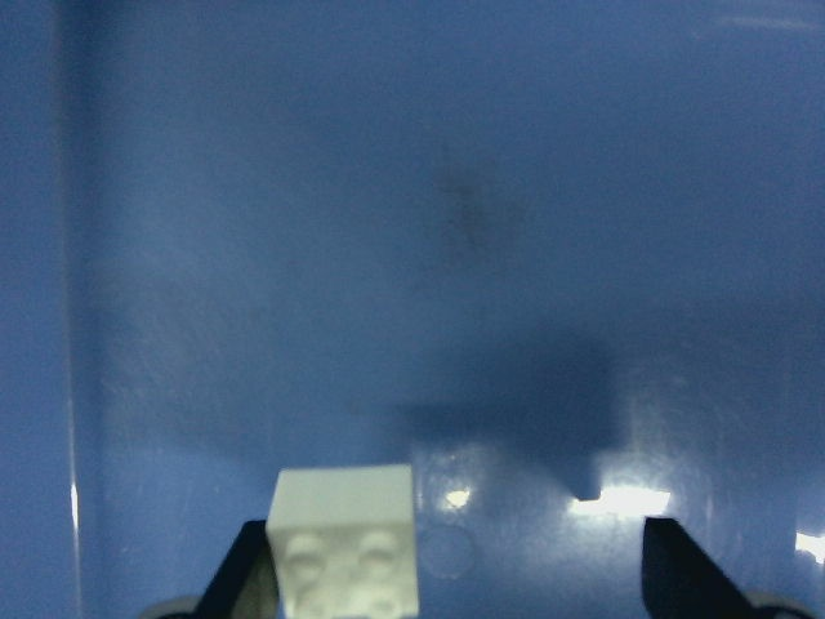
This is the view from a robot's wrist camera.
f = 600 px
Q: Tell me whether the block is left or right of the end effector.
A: To bring the tool in line with the block, nudge it left.
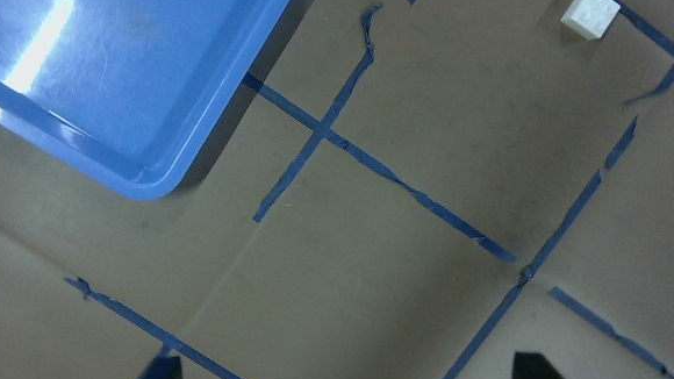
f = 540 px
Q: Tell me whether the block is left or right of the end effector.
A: To bring the tool in line with the block, nudge it right.
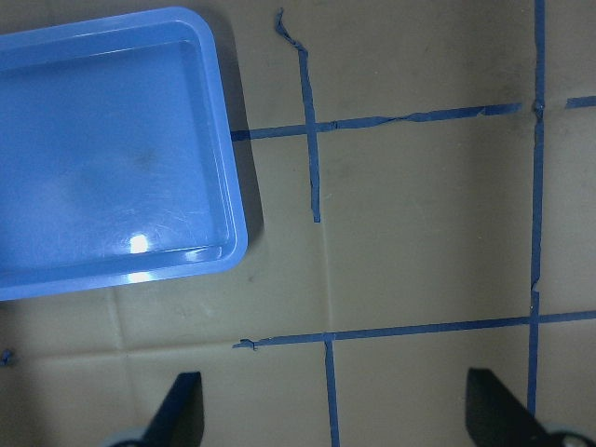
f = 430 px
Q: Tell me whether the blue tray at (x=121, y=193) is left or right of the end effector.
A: To bring the tool in line with the blue tray, nudge it left.
